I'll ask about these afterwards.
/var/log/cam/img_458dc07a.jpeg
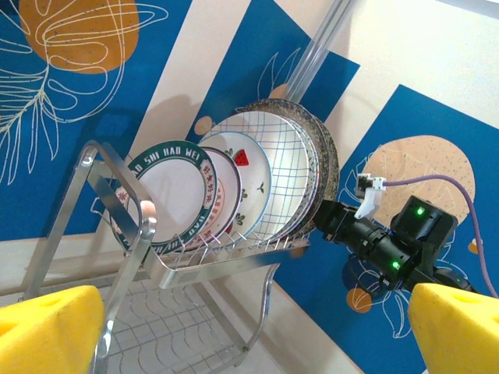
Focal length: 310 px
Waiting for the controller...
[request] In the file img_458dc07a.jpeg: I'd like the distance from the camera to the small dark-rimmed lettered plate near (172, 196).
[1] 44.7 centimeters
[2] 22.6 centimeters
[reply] [1] 44.7 centimeters
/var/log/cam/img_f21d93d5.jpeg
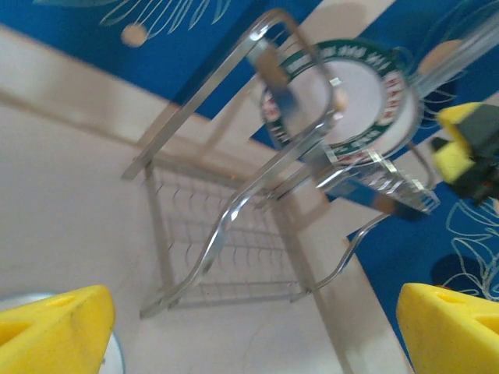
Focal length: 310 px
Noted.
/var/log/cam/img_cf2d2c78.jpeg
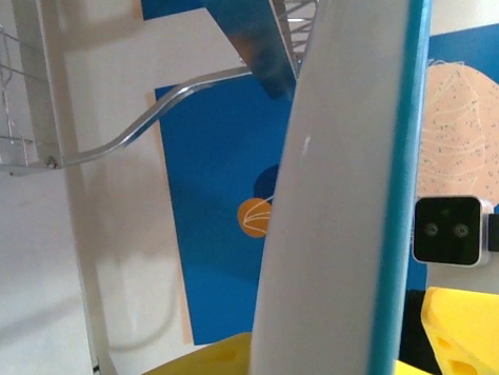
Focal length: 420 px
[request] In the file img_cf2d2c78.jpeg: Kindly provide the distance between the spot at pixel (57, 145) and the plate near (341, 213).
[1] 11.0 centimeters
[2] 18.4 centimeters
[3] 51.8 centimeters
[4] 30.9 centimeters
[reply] [3] 51.8 centimeters
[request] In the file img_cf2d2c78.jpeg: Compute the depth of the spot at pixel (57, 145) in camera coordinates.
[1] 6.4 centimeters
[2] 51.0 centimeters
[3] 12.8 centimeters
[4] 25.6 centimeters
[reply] [2] 51.0 centimeters
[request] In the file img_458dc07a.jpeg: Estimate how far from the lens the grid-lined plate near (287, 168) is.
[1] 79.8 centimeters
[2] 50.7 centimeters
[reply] [2] 50.7 centimeters
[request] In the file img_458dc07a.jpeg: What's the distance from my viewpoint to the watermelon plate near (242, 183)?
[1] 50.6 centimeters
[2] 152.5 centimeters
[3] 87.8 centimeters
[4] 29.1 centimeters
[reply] [1] 50.6 centimeters
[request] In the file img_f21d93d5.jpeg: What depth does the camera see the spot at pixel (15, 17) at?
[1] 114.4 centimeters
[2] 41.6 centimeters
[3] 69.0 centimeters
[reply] [2] 41.6 centimeters
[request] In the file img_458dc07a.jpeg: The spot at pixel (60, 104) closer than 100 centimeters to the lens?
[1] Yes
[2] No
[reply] [1] Yes
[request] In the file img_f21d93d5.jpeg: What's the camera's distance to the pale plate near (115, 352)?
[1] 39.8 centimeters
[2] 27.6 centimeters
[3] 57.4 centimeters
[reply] [1] 39.8 centimeters
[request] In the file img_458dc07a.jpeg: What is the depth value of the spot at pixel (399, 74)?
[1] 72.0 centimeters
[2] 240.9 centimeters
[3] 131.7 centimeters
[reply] [1] 72.0 centimeters
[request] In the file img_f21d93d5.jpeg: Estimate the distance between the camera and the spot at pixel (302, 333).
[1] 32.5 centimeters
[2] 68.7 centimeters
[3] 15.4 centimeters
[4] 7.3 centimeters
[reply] [2] 68.7 centimeters
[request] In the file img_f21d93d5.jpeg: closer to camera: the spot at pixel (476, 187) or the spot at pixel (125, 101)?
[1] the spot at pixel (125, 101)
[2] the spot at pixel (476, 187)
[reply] [2] the spot at pixel (476, 187)
